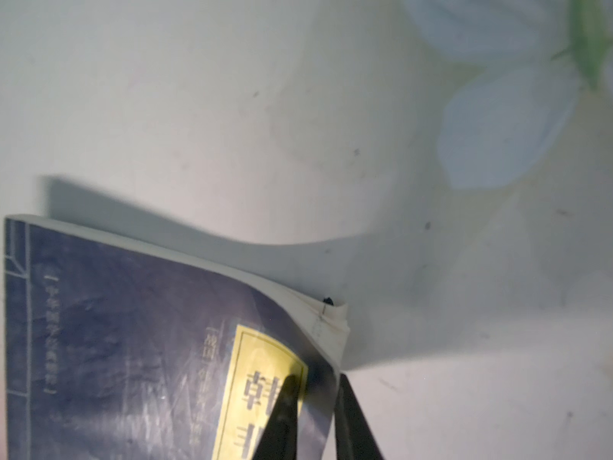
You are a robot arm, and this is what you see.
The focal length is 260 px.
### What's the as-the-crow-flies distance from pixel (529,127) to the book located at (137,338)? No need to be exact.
151mm

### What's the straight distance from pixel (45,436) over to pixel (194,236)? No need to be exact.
105mm

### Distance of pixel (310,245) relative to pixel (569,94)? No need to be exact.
91mm

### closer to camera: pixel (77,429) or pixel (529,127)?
pixel (529,127)

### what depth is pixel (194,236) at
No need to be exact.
98mm

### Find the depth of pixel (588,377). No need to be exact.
93mm

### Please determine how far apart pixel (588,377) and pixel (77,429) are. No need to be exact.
199mm

